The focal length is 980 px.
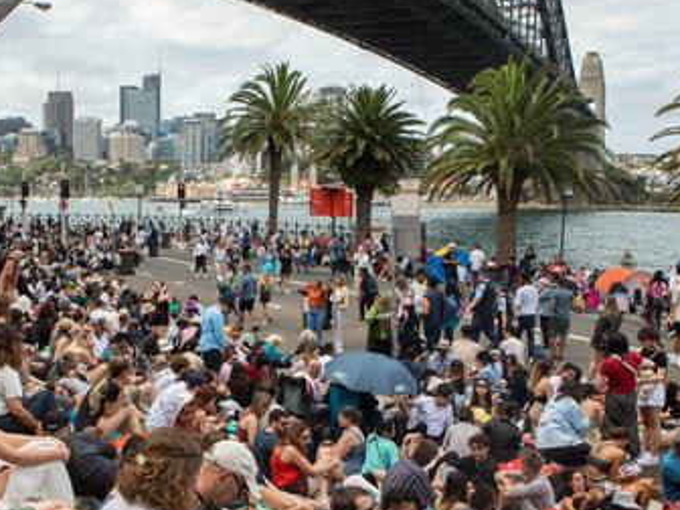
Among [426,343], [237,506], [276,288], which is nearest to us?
[237,506]

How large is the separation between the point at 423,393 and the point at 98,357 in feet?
13.9

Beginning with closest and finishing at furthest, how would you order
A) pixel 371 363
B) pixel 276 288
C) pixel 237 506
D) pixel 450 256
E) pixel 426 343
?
1. pixel 237 506
2. pixel 371 363
3. pixel 426 343
4. pixel 450 256
5. pixel 276 288

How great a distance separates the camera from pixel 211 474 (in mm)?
5514

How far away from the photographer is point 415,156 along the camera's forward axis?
4129 cm

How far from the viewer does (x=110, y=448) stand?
6.89 m

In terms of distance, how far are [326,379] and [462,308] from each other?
475 inches

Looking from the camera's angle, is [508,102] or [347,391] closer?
[347,391]

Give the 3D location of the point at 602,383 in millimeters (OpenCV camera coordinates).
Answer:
(2829, 1399, 11070)

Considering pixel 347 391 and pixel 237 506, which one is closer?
pixel 237 506

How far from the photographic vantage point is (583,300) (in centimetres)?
2708

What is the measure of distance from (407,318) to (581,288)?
11.5m

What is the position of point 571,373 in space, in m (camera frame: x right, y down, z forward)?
(2.41, 1.24, 10.63)

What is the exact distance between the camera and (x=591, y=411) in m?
11.2

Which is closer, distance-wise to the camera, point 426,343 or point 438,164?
point 426,343

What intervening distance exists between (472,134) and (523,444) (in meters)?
23.9

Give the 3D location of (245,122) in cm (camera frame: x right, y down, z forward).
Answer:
(-438, -616, 4522)

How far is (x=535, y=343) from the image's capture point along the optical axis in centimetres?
2015

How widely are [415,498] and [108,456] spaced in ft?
7.17

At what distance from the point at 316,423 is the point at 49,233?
35.6 m

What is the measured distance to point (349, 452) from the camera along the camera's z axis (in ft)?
29.1

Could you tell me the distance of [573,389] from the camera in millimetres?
10210

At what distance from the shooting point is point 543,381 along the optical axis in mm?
11407
